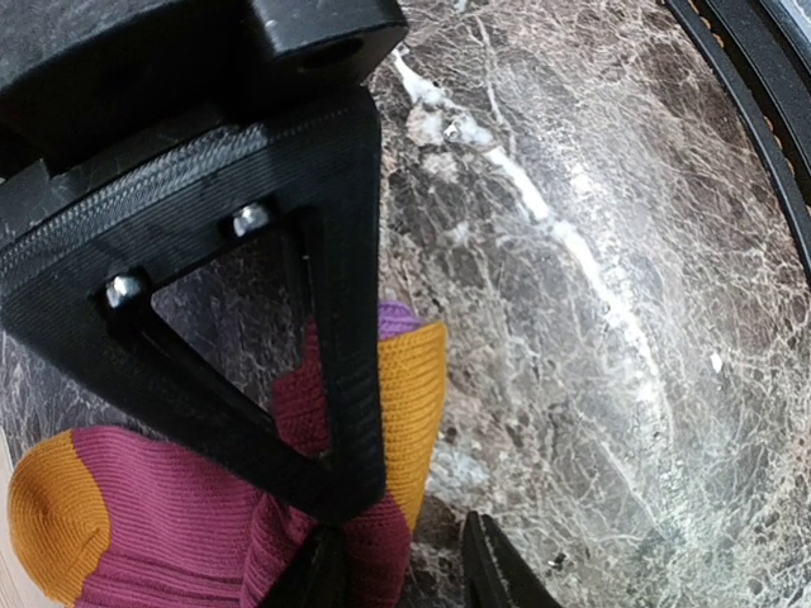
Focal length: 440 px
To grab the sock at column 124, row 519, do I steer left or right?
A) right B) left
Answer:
B
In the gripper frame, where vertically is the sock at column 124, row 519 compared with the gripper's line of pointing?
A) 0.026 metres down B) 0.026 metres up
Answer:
A
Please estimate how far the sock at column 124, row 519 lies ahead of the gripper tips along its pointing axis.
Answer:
0.013 metres
